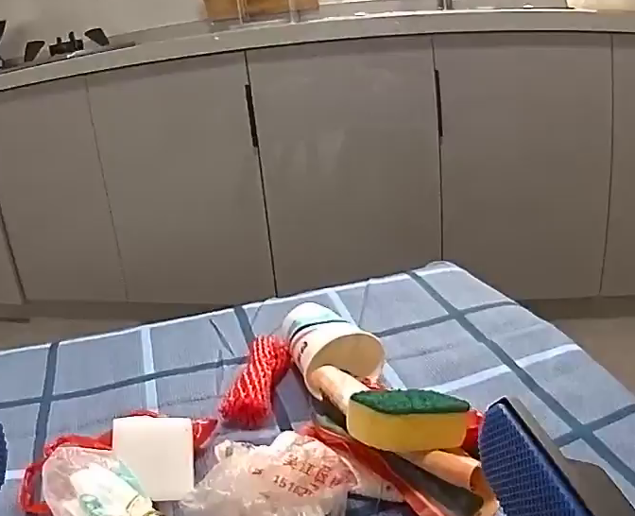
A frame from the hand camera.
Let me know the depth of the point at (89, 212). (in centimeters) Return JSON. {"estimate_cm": 149.2}
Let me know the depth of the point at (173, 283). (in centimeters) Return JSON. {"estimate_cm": 154.4}
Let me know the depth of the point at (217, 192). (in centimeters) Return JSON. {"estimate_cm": 141.8}
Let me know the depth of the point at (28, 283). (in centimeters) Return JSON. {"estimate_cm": 162.7}
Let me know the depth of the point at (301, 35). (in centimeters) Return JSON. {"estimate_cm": 122.4}
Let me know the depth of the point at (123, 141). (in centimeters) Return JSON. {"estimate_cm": 139.4}
